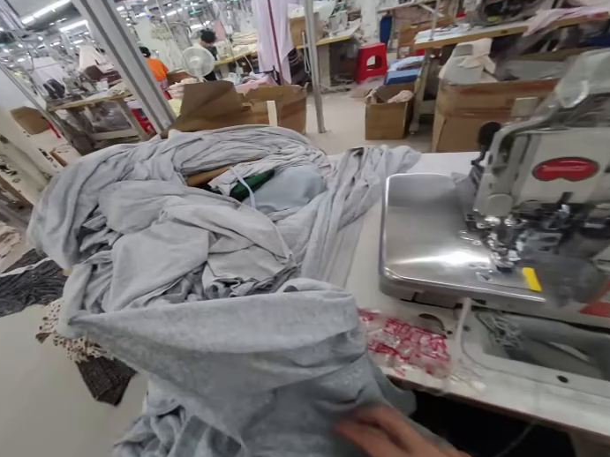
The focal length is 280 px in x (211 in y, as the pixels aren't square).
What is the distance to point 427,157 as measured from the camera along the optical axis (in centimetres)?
63.7

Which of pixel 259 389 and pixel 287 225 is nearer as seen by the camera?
pixel 259 389

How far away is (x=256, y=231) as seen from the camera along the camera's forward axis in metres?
0.420

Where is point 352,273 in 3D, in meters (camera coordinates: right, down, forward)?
(0.061, 0.081, 0.431)

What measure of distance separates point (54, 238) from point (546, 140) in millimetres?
645

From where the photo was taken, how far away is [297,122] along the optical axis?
2.022 m

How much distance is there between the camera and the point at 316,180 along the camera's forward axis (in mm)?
554

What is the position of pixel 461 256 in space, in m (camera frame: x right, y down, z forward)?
(0.146, 0.033, 0.320)

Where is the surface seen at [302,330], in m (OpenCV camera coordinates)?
(-0.005, 0.126, 0.289)

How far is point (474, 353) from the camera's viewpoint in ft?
1.166

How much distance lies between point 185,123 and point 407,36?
3107 millimetres

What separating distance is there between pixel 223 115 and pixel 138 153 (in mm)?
266

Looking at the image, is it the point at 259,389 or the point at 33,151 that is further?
the point at 33,151

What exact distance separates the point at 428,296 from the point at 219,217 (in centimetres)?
29.7

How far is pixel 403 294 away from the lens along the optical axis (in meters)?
0.375

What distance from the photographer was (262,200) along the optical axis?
529mm

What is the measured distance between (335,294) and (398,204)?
173 mm

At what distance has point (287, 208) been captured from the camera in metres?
0.525

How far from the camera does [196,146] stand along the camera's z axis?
0.533 metres

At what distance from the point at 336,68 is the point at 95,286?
170.50 inches
